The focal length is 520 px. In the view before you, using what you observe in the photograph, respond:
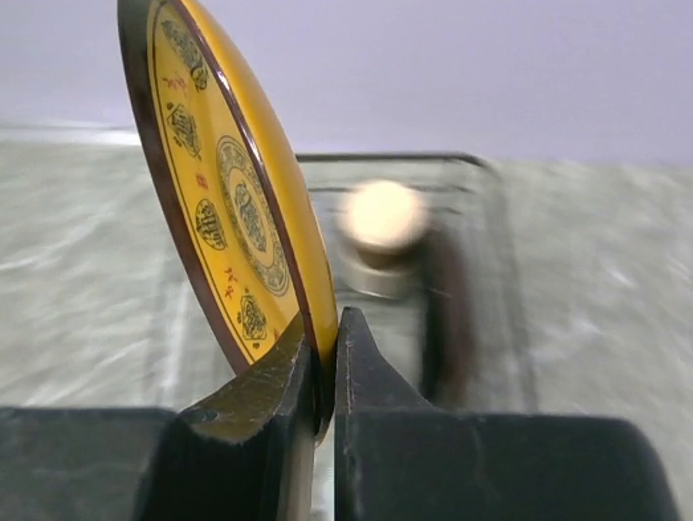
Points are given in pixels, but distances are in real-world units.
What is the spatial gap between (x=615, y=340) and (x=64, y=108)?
626 millimetres

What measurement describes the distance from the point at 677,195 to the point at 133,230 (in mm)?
580

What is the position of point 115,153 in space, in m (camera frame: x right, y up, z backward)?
(-0.261, 0.122, -0.587)

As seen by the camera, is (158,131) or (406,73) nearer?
(158,131)

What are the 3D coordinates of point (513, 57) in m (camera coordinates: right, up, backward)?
(0.149, 0.181, -0.462)

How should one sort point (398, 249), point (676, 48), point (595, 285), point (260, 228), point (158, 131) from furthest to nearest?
point (595, 285), point (676, 48), point (398, 249), point (158, 131), point (260, 228)

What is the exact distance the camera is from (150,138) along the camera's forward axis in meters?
0.213

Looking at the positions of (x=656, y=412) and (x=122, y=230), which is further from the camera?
(x=122, y=230)

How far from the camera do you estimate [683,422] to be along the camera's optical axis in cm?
44.9

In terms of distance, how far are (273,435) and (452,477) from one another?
1.44 inches

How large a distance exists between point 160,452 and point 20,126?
70.1 centimetres

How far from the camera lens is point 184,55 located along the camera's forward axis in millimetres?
166

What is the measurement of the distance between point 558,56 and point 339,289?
290mm

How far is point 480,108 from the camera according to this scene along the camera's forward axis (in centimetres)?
51.9

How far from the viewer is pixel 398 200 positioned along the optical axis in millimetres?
426

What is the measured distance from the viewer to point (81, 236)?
53.9cm

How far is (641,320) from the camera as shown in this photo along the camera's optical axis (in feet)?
1.612

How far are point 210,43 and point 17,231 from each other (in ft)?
1.732

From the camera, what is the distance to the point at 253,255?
19.6 centimetres

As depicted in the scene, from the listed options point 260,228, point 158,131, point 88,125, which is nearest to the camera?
point 260,228

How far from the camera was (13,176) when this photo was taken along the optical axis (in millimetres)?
574

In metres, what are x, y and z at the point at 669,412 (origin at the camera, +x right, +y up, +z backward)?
(0.283, -0.133, -0.452)

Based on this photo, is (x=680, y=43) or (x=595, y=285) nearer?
(x=680, y=43)
